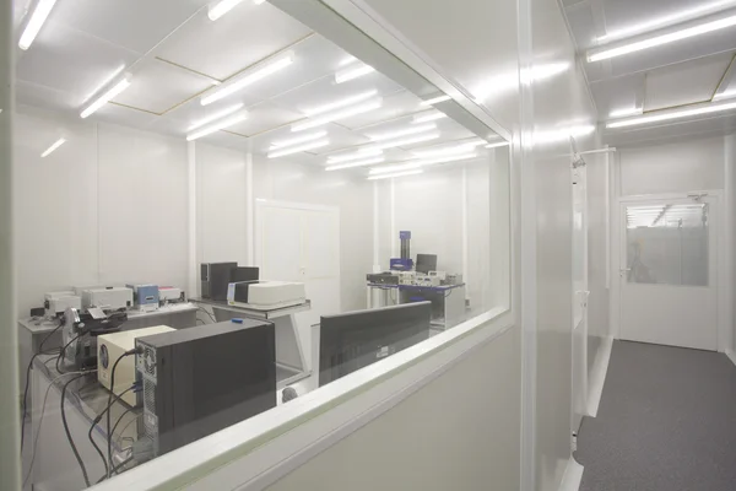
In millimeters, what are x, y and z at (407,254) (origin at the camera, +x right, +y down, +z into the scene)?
(799, 184, 6820)

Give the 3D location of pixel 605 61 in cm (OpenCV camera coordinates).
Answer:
(210, -162, 301)

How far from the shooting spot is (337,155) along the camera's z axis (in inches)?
222

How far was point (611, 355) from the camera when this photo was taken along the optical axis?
4.70 meters

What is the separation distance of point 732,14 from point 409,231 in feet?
16.5

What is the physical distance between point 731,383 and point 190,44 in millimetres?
6102

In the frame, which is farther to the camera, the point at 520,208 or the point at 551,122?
the point at 551,122

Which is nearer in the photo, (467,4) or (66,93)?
(467,4)

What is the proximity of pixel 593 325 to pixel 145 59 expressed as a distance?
4.92 m

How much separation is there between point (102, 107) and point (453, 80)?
3.63 metres

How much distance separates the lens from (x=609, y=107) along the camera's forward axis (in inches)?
159

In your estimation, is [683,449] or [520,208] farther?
[683,449]

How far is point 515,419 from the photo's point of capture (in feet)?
5.24

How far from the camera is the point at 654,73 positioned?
10.7ft

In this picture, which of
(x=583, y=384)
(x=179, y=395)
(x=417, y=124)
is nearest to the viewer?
(x=179, y=395)

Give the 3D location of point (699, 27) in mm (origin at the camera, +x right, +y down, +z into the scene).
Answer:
(2345, -1539, 2404)

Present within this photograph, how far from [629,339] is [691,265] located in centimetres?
138

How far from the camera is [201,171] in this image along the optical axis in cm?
477

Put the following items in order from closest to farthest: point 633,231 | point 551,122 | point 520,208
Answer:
point 520,208 < point 551,122 < point 633,231

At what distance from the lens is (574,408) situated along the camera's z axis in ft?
8.98

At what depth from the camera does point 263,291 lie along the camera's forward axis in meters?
3.20

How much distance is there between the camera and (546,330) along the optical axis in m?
1.96

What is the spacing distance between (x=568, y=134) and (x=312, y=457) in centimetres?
280
